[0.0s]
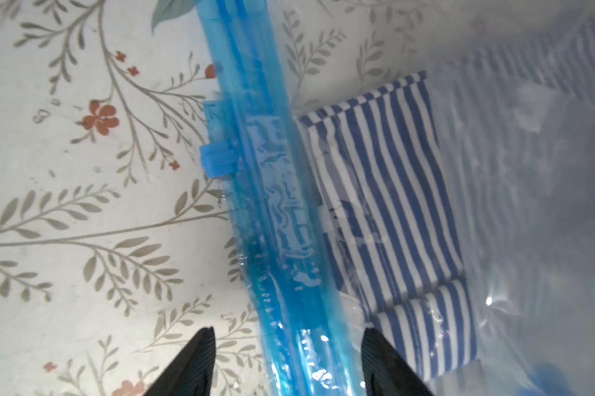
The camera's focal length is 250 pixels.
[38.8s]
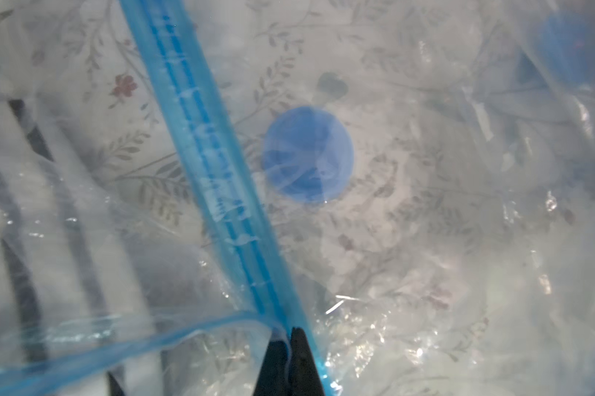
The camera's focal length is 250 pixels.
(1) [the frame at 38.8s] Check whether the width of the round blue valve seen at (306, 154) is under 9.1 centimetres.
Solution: Yep
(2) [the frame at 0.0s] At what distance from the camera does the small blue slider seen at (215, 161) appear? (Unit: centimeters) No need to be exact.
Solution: 11 centimetres
